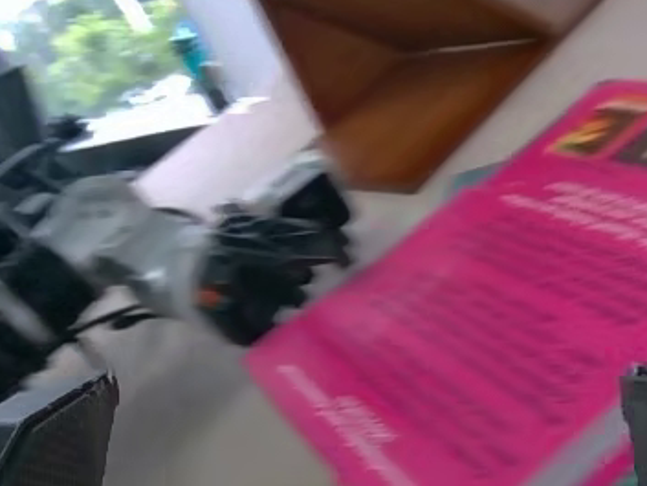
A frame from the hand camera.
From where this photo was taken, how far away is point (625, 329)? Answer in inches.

About 9.5 in from the camera.

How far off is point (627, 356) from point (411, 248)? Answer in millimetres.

The distance is about 126 mm.

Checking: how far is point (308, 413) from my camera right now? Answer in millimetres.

Its depth is about 278 mm.

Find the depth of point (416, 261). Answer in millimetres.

329 mm.

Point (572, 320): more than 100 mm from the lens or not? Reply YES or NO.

YES

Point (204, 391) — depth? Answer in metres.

Roughly 0.424 m from the viewpoint.

